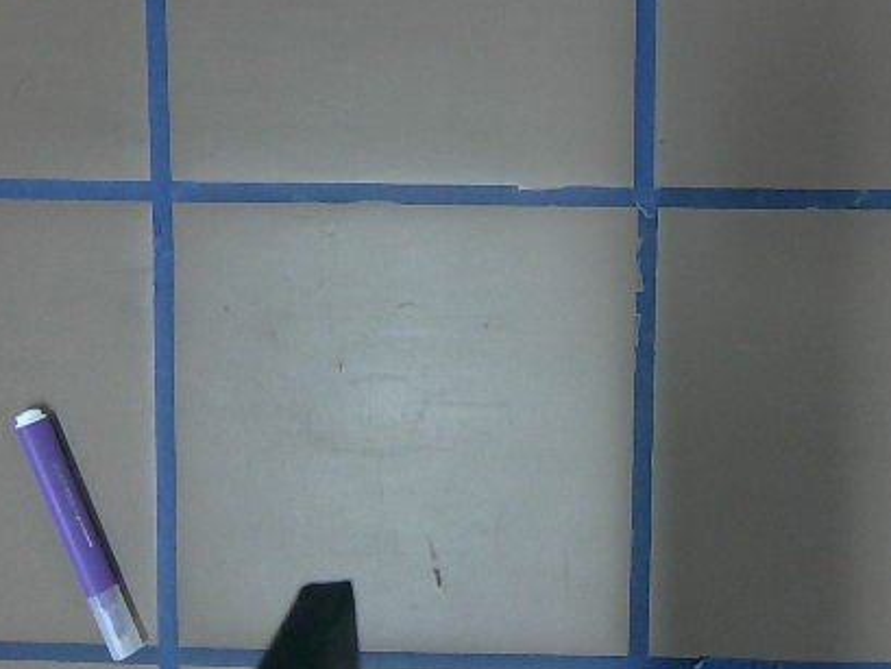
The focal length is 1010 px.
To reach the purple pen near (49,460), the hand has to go left.
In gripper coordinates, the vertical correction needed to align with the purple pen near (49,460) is 9.4 centimeters down.
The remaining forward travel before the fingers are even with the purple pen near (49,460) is 33.6 centimeters.
